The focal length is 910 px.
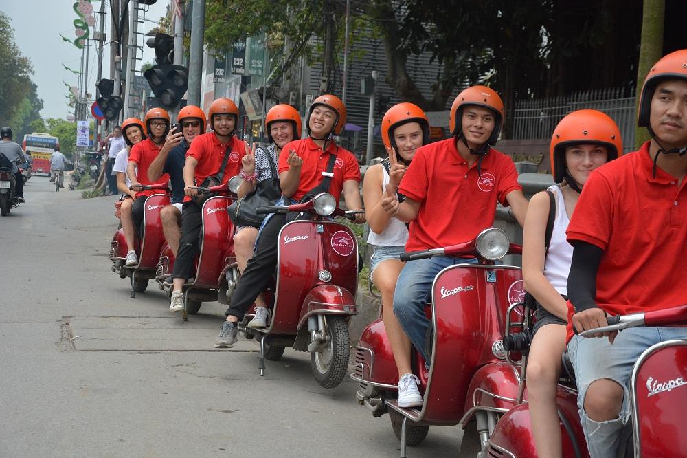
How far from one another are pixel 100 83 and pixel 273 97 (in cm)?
909

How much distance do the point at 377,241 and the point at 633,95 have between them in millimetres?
10211

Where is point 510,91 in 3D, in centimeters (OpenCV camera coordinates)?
(316, -259, 1714)

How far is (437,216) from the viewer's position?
4621mm

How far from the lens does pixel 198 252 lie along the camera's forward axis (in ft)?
27.7

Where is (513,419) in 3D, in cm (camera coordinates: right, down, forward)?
(61, 68, 324)

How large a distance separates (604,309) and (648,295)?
0.46 ft

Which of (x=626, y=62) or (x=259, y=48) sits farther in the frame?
(x=259, y=48)

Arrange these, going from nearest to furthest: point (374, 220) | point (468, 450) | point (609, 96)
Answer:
1. point (468, 450)
2. point (374, 220)
3. point (609, 96)

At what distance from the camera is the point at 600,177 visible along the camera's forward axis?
2852 millimetres

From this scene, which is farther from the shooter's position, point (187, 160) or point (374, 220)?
point (187, 160)

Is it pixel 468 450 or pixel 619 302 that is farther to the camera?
pixel 468 450

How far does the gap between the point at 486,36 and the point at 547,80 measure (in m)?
2.67

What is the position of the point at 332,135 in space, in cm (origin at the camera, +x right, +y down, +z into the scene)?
(-9, -70, 681)

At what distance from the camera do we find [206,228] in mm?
8273

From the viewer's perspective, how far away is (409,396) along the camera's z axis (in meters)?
4.40

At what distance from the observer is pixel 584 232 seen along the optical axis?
278 centimetres

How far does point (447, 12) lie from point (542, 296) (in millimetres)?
12916

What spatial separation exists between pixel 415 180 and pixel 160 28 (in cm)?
3138

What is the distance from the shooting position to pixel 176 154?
930cm

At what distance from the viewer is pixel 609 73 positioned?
51.2 ft

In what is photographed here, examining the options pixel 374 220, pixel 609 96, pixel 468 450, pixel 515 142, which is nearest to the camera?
pixel 468 450

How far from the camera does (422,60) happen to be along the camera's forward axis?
32.0 metres
